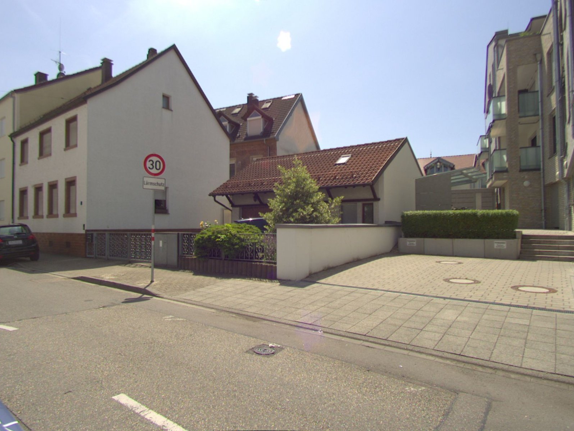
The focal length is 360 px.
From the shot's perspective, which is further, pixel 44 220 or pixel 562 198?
pixel 44 220

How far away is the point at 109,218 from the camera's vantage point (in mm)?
16470

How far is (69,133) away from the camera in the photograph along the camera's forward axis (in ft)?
55.5

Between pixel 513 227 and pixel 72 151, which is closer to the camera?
pixel 513 227

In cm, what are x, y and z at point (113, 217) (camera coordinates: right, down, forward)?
(-830, 10, 1659)

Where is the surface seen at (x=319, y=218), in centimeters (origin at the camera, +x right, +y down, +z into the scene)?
(104, 11, 1184)

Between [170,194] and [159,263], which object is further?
[170,194]

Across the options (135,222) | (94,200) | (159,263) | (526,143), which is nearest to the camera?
(159,263)

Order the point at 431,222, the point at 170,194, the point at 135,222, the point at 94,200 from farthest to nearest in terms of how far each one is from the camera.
the point at 170,194 → the point at 135,222 → the point at 94,200 → the point at 431,222

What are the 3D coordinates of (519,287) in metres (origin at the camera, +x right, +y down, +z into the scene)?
(4.56, 1.37, 7.34)

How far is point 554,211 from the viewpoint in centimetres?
1816

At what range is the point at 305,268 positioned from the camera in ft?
29.8

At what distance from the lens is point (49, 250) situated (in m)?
17.5

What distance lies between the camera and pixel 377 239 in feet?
43.8

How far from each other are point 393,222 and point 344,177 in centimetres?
292

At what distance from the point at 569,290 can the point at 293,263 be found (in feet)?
17.9

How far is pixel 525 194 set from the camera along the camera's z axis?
61.7 feet

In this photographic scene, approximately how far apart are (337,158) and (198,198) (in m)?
8.71

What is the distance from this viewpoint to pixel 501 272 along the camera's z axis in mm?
8952

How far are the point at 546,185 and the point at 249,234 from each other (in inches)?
636

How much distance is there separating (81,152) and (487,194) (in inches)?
886

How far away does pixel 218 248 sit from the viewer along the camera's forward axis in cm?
1051

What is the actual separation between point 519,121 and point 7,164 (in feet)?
101
